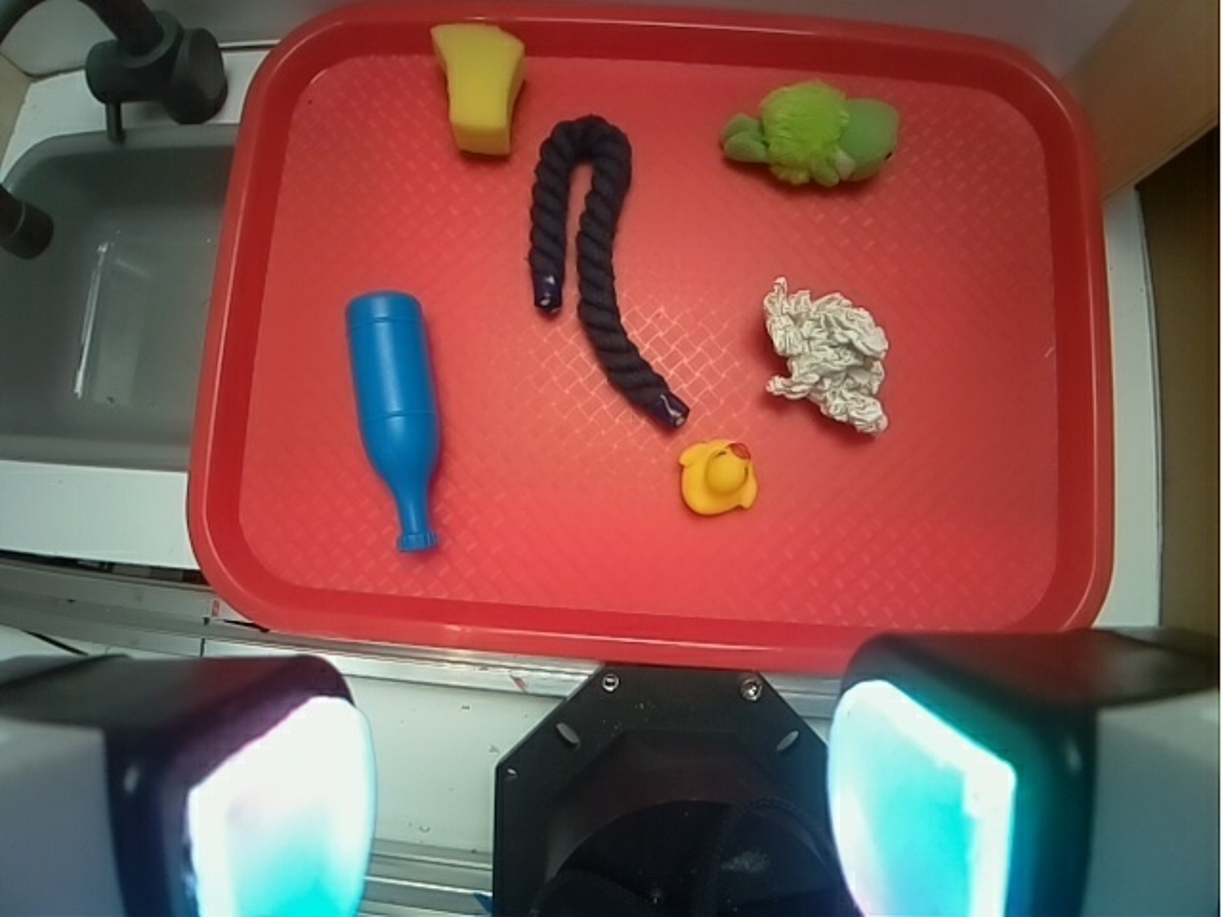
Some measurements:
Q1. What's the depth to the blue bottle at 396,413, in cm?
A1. 26.9 centimeters

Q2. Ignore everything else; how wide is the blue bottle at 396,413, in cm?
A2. 3.4 centimeters

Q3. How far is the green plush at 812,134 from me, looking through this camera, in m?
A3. 0.278 meters

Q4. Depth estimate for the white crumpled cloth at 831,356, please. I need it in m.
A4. 0.260 meters

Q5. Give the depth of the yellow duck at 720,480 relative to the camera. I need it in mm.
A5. 277 millimeters

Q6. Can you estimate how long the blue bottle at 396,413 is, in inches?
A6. 4.5 inches

